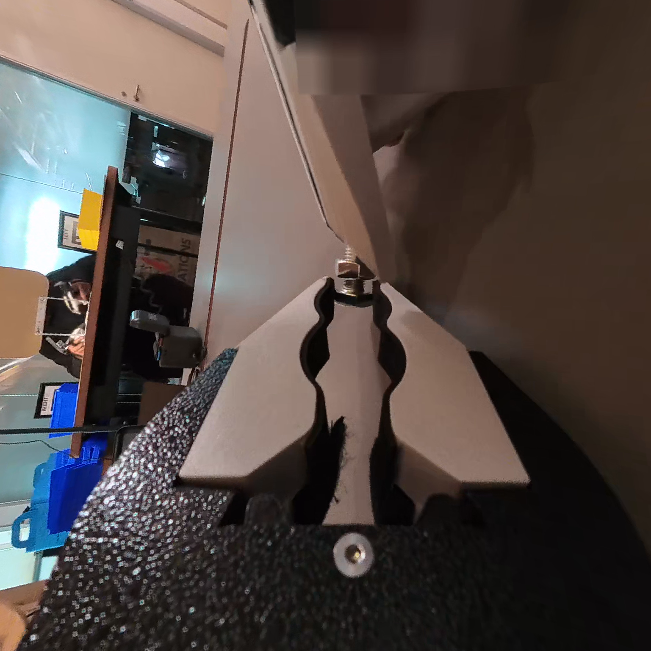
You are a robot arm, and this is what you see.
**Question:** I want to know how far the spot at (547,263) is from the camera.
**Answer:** 0.090 m.

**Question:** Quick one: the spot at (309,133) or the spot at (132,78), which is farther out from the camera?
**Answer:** The spot at (132,78).

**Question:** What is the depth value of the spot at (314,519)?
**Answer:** 0.173 m.

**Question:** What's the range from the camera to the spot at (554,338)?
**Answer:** 0.087 m.

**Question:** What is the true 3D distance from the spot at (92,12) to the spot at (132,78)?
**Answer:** 0.567 m.

